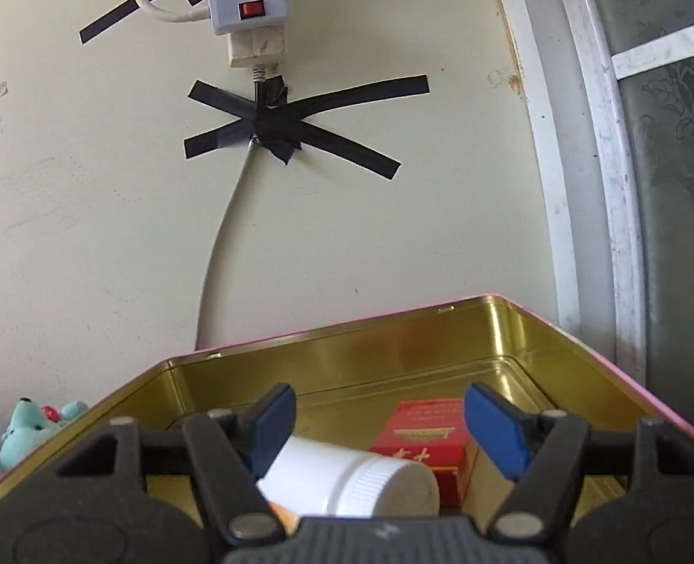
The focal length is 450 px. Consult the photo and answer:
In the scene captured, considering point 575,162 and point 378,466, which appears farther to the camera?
point 575,162

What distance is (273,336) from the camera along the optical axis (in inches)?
16.82

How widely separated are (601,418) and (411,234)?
10.73 inches

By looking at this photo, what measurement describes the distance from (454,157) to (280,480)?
341mm

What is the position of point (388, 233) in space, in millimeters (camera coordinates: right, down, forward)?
(39, -46, 424)

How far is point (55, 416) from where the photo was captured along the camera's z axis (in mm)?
340

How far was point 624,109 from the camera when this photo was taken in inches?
13.21

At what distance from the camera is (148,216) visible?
1.310ft

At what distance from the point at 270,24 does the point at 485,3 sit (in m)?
0.233

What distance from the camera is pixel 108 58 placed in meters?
0.370

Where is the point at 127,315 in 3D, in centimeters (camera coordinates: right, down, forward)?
(-21.9, 3.2, 41.0)

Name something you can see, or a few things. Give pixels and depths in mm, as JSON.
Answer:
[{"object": "plush toy", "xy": [28, 431], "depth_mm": 291}, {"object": "tin", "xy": [603, 362], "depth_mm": 177}, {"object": "bottle", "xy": [351, 482], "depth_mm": 172}, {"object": "red box", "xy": [429, 440], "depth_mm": 237}]

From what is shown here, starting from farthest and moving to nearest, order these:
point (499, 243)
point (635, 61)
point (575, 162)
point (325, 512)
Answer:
point (499, 243)
point (575, 162)
point (635, 61)
point (325, 512)

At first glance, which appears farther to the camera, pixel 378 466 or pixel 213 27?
pixel 213 27

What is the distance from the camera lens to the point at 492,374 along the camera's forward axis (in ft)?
1.175

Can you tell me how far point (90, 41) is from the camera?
0.364 metres

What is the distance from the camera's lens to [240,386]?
1.299 feet

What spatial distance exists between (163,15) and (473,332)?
382mm
